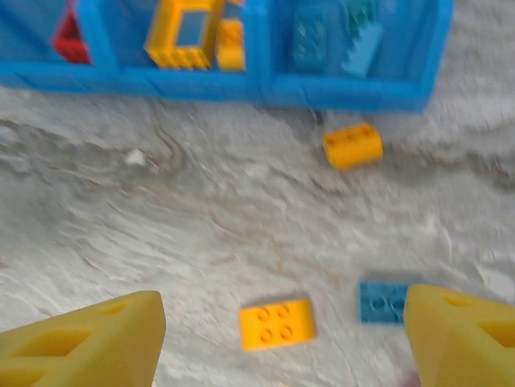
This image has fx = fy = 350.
Is there more horizontal room between the blue lego near 381,299 and the left edge of the photo than between it and the right edge?
Yes.
To push the blue lego near 381,299 closer to the yellow brick near 283,323, which way in the camera image should the gripper shove it, left or right?
Left.
